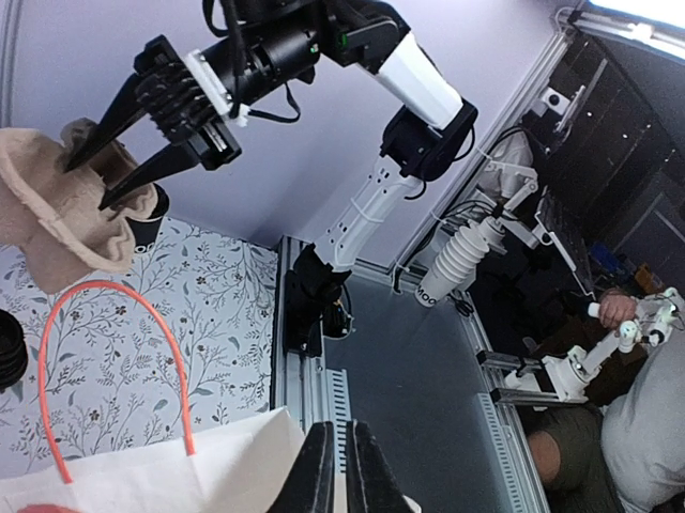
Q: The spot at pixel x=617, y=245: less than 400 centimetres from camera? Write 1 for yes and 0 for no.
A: 1
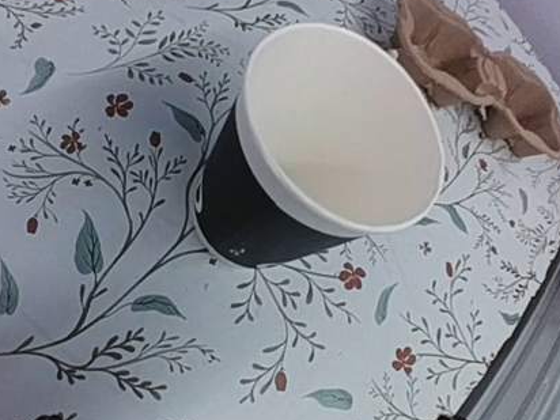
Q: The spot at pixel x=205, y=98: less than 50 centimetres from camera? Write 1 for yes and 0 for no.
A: 1
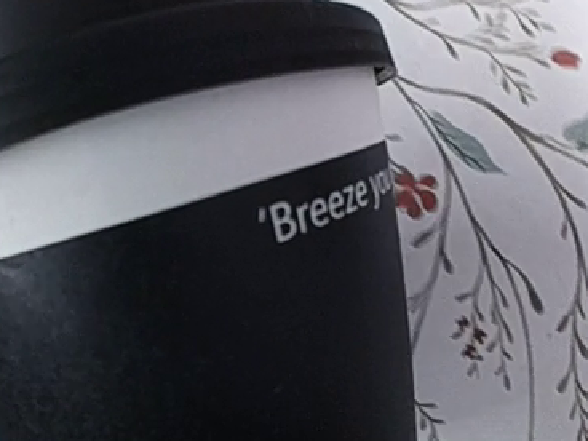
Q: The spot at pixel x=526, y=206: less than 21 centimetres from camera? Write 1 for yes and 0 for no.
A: 1
